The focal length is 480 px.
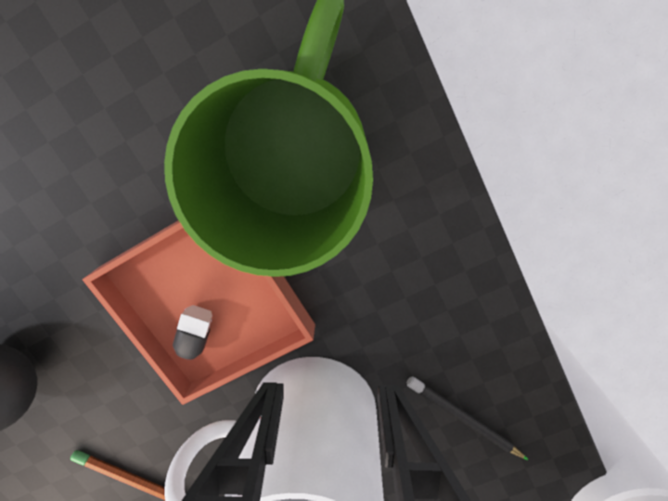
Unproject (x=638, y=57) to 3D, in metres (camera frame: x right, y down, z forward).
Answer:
(0.694, -0.441, 1.097)

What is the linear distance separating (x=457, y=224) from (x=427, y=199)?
25mm

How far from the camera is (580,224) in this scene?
4.048ft

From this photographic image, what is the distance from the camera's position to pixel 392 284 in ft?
1.000

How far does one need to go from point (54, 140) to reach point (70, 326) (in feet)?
0.402

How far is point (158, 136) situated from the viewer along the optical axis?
278 millimetres

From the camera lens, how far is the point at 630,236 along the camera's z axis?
124.0 centimetres

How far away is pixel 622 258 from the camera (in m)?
1.261

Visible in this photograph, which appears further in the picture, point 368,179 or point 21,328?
point 21,328

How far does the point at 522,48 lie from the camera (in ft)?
3.603

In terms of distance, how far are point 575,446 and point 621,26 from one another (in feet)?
3.549

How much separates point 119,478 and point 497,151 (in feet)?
3.527

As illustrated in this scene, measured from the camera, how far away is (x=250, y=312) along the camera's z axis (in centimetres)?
31.1

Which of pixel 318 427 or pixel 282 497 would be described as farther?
pixel 318 427

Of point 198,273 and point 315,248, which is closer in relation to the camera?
point 315,248

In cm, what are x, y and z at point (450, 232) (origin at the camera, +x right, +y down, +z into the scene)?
(7.1, -1.1, 29.2)

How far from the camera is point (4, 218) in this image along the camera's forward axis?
29.7cm
